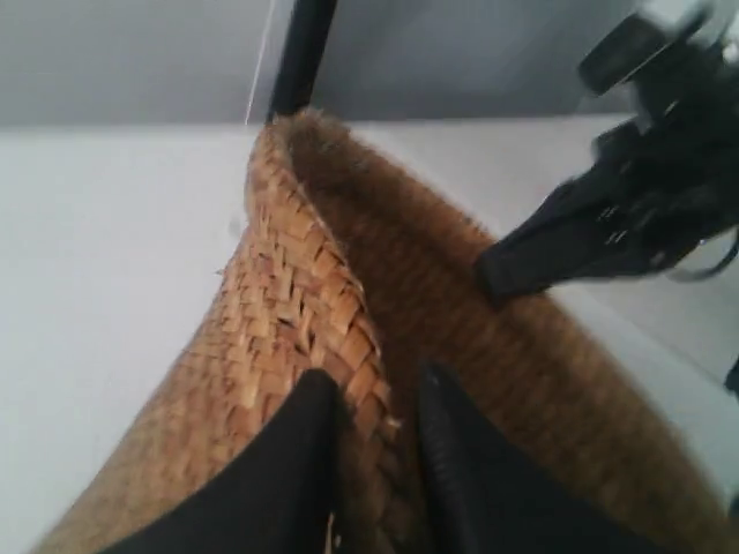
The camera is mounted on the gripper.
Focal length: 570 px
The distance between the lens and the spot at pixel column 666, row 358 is 60.7 centimeters.
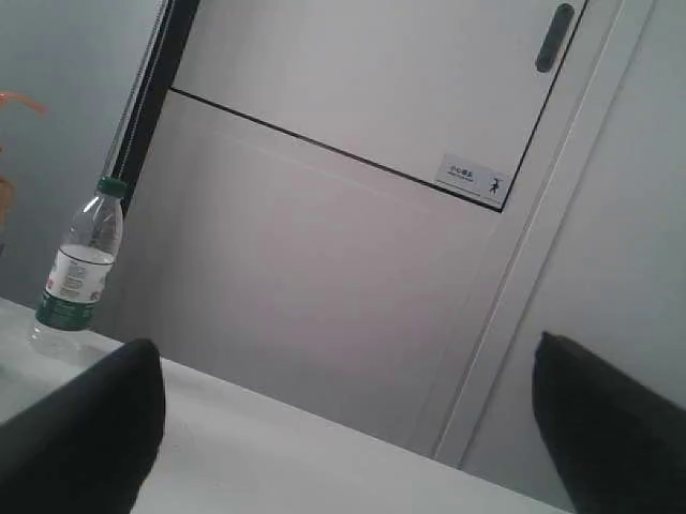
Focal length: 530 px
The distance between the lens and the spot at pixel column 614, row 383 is 9.3 centimeters.
